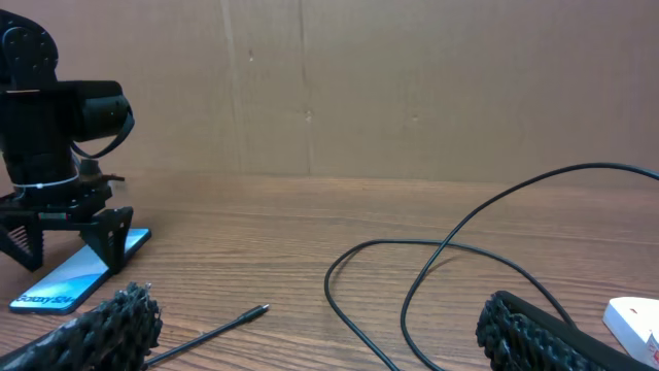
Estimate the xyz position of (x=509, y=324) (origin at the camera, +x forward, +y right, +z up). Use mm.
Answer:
(85, 47, -36)

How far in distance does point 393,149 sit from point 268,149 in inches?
9.44

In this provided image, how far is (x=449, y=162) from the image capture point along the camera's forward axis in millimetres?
583

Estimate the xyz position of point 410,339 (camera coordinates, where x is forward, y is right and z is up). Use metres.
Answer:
(0.302, 0.076, -0.141)

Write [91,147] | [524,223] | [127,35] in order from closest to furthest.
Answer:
1. [524,223]
2. [127,35]
3. [91,147]

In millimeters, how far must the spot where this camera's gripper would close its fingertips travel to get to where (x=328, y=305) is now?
270

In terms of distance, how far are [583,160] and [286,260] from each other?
1.627 feet

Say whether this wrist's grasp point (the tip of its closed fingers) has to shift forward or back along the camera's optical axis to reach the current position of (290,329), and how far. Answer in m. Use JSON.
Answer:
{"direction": "forward", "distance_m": 0.229}

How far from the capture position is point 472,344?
0.966 feet

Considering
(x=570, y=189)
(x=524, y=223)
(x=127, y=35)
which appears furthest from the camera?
(x=127, y=35)

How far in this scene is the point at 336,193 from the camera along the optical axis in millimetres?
585

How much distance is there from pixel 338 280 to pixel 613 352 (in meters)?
0.33

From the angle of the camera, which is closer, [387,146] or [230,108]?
[387,146]

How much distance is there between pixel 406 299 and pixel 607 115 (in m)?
0.44

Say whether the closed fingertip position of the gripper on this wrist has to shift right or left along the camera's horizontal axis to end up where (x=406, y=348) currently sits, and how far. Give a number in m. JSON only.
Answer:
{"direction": "right", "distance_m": 0.071}

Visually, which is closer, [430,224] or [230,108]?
[430,224]

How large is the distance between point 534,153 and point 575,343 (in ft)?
1.86

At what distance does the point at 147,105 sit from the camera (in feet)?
2.20

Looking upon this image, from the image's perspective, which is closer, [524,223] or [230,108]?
[524,223]

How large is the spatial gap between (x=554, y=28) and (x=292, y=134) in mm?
438

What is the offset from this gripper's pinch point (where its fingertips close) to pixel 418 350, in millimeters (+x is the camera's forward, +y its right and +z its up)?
(196, 81, -111)

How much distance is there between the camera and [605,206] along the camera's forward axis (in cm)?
48.6

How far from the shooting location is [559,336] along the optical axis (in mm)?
69

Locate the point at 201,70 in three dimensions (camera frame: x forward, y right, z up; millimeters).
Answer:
(617, -232, 210)

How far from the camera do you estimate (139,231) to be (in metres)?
0.49

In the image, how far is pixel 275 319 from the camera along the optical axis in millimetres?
336

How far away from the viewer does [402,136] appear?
1.913 feet
